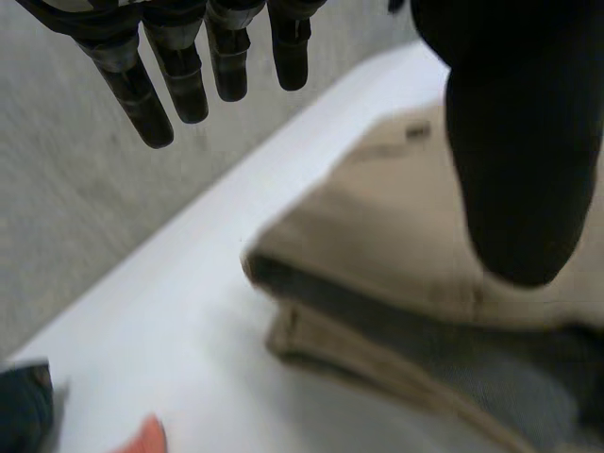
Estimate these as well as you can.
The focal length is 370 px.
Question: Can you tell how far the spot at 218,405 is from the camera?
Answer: 22.9 cm

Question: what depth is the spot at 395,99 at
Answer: 50.7 cm

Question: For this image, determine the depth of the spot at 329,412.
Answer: 18.9 cm

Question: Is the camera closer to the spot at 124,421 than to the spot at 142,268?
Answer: yes

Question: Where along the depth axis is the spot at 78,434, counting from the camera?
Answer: 27.6 cm

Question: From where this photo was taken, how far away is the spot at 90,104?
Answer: 53.0 cm

